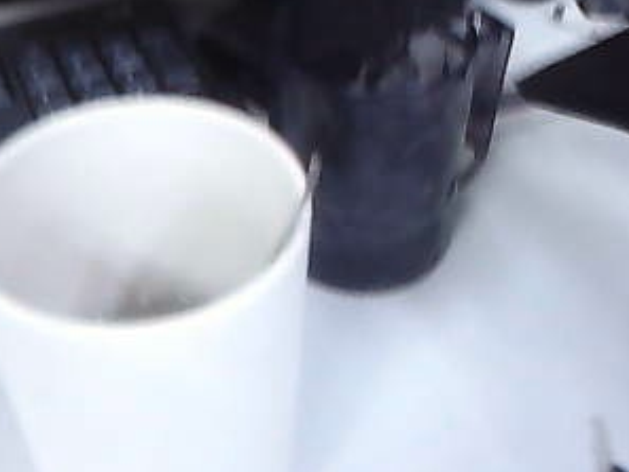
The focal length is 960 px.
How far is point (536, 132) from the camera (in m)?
0.456
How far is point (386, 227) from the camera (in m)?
0.351
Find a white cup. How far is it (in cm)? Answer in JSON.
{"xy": [119, 252], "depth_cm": 28.2}
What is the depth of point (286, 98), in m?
0.336
